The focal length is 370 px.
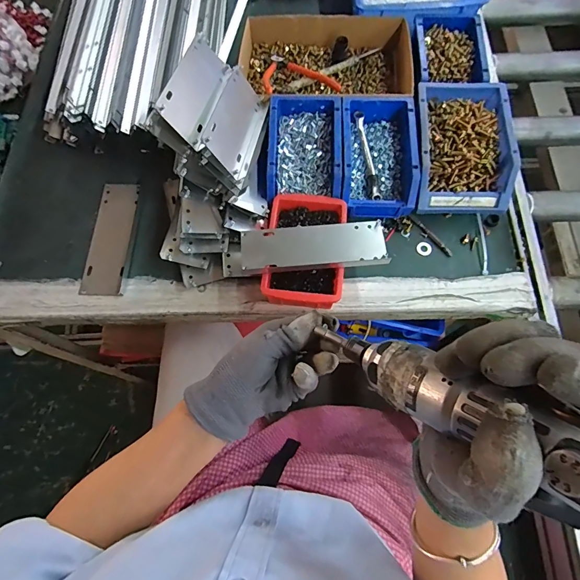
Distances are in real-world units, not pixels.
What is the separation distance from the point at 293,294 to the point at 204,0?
0.607 meters

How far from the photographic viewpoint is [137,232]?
535mm

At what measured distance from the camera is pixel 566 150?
2.881 ft

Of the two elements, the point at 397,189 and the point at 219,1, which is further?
the point at 219,1

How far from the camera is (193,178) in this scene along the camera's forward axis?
450mm

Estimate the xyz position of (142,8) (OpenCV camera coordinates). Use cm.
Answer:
(-23.8, -45.5, 59.6)

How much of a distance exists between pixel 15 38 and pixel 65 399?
1.003 meters

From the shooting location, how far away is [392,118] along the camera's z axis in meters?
0.554

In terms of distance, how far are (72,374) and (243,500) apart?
1.110 metres

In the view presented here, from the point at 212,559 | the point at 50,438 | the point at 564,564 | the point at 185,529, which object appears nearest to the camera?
the point at 212,559

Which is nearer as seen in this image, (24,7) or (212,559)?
(212,559)

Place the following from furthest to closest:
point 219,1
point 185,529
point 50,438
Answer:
point 50,438
point 219,1
point 185,529

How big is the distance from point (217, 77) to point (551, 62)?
0.623m

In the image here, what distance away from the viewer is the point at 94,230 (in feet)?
1.765

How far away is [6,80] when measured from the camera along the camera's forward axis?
682mm

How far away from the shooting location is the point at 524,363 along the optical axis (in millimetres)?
169

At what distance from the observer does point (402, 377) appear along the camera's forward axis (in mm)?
224

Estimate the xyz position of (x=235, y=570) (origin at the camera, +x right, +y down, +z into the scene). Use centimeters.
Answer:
(-3.8, 19.5, 25.6)

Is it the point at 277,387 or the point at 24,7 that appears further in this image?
the point at 24,7

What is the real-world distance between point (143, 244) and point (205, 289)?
0.117m

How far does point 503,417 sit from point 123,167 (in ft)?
1.923

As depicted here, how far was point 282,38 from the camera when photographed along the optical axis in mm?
628

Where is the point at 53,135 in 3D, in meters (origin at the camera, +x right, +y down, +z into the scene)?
(-0.370, -0.241, 0.577)
